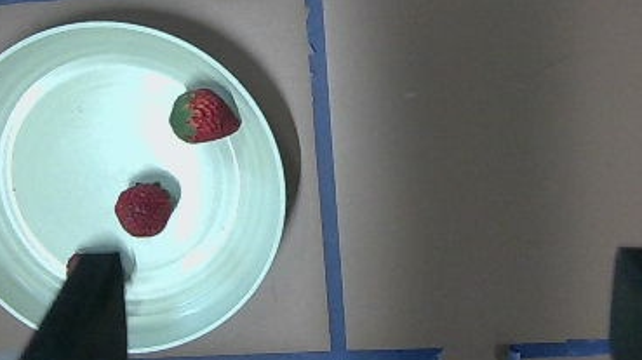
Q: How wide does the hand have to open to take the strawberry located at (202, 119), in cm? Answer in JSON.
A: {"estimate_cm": 3.3}
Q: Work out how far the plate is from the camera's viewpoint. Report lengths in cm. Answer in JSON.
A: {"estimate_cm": 47.2}
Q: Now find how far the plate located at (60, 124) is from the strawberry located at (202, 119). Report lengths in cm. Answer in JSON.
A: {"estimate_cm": 9.3}
